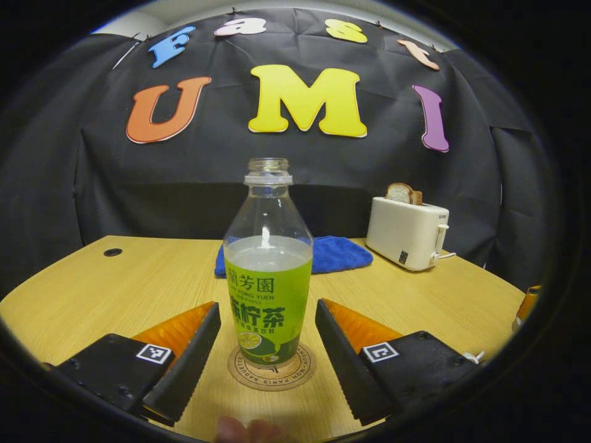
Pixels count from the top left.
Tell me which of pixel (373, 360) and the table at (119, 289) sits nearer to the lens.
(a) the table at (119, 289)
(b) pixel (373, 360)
b
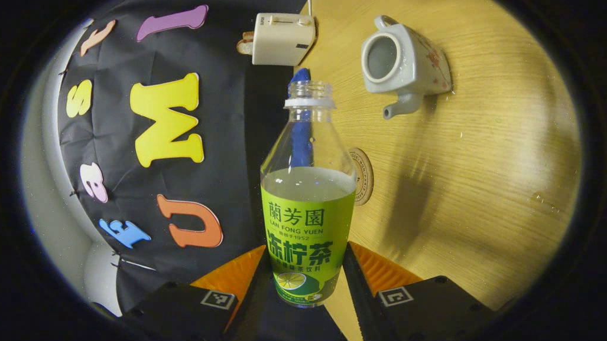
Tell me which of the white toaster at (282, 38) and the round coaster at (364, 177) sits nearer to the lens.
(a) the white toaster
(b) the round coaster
b
